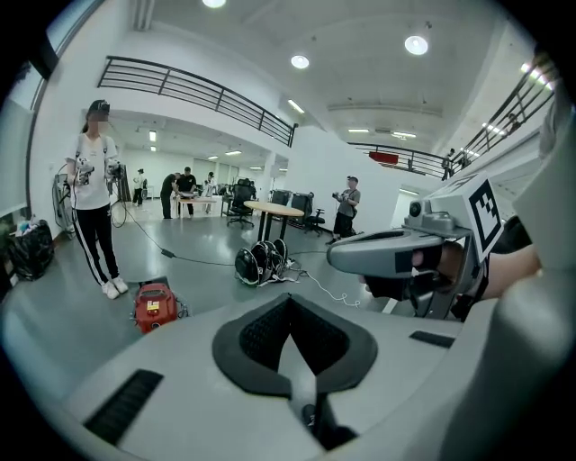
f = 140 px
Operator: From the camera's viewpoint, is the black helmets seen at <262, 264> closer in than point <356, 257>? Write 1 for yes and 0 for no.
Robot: 0
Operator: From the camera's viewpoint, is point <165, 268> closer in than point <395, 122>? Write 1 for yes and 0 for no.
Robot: 1
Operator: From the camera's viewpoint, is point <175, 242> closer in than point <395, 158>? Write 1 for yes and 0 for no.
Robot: 1
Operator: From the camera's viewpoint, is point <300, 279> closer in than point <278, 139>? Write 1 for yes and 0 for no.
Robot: 1
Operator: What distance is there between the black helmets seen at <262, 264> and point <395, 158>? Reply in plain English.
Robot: The black helmets seen at <262, 264> and point <395, 158> sit about 6.20 m from each other.
